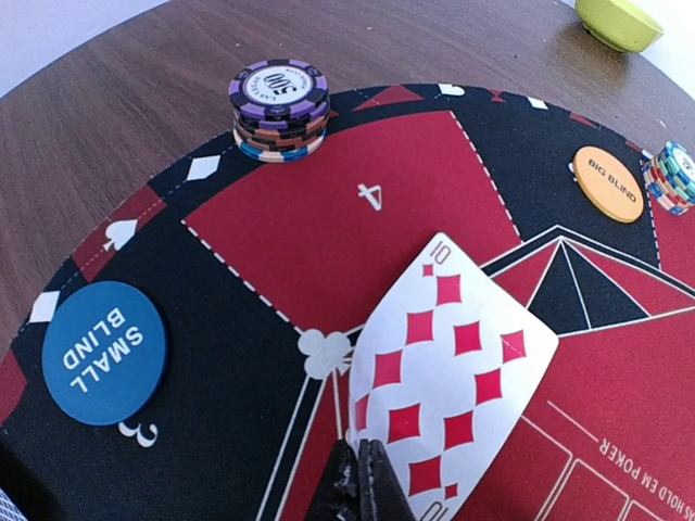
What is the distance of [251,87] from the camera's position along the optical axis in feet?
0.439

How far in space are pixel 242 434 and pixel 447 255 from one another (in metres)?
0.090

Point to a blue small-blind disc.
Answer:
(103,352)

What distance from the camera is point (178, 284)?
4.47 inches

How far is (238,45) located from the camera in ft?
0.615

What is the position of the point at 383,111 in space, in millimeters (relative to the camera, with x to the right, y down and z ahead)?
(15, -69, 164)

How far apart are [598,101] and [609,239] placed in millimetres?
140

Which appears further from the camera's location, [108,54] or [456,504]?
[108,54]

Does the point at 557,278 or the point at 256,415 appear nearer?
the point at 256,415

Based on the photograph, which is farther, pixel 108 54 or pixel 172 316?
pixel 108 54

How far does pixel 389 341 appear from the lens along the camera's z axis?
0.112 meters

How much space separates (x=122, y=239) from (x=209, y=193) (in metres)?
0.038

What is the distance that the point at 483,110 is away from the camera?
0.176 metres

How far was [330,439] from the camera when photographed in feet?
0.320

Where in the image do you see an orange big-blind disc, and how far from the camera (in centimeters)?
(607,182), 16.0 centimeters

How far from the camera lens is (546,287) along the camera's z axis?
0.129m

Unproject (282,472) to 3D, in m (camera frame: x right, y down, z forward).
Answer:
(-0.020, 0.061, 0.091)

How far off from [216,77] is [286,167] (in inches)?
3.17

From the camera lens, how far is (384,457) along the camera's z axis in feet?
0.260
